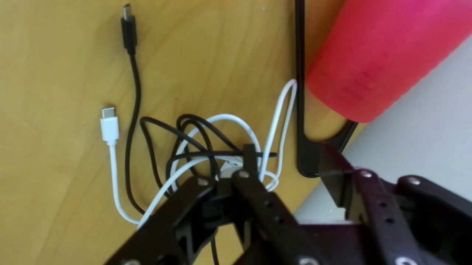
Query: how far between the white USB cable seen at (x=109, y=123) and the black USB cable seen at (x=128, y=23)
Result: Measured in 3D, the distance from the white USB cable seen at (x=109, y=123) to the black USB cable seen at (x=128, y=23) is 6.8 cm.
